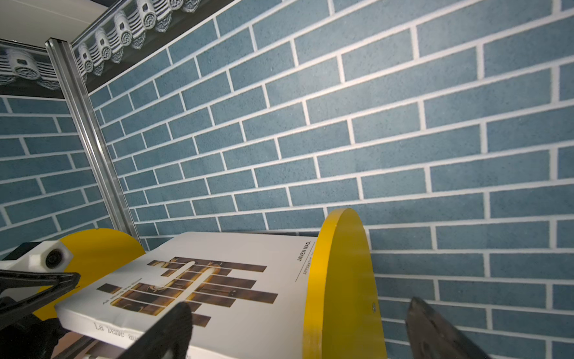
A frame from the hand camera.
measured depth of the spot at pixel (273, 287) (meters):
0.24
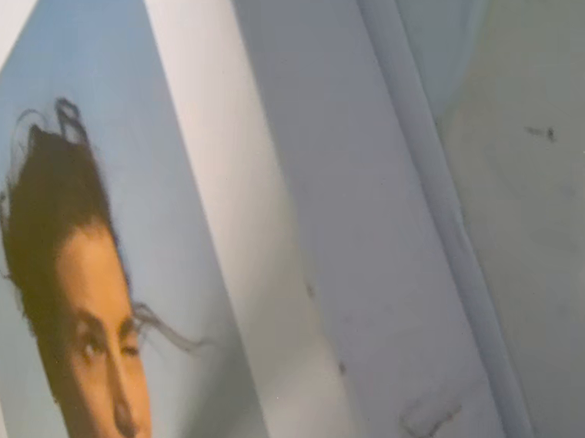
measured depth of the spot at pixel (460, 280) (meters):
0.10
